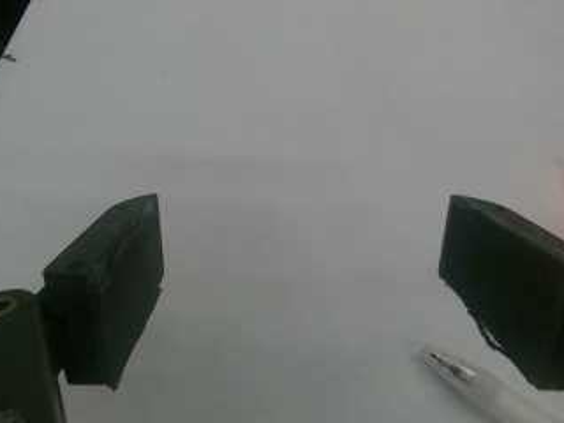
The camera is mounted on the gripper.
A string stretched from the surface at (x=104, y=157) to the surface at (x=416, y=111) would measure one hundred sixty-four millimetres.
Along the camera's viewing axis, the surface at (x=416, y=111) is two hundred sixteen millimetres out.
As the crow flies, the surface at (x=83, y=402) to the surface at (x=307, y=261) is eighty-eight millimetres.
